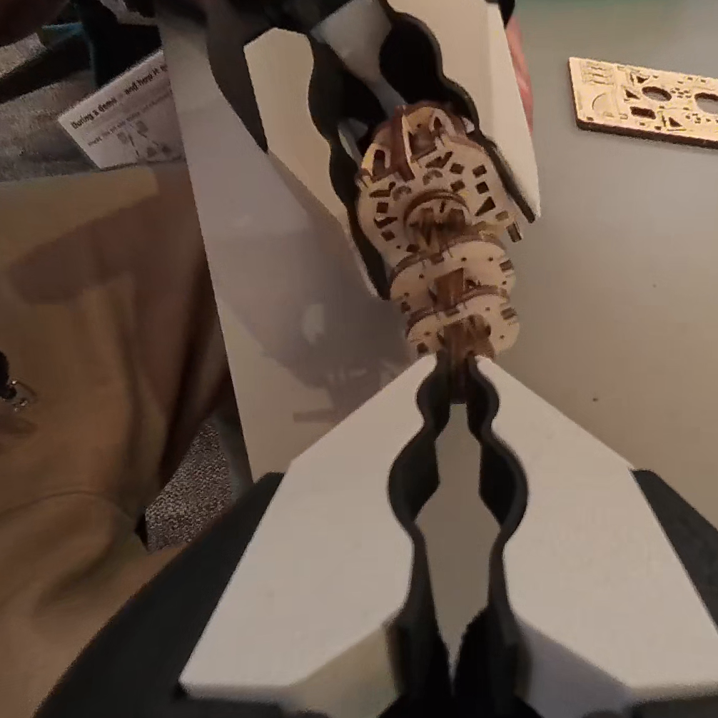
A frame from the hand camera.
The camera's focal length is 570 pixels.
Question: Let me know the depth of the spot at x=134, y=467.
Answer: Approximately 33.7cm.

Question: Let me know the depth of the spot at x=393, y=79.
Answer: Approximately 23.9cm.

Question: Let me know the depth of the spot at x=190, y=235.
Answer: Approximately 40.7cm.

